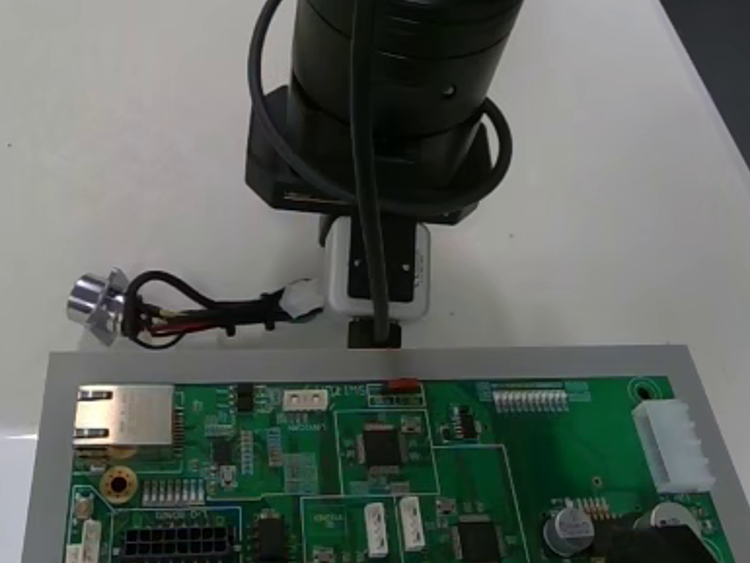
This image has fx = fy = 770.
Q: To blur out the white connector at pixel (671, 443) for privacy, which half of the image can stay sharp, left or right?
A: left
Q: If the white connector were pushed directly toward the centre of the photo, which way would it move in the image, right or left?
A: left
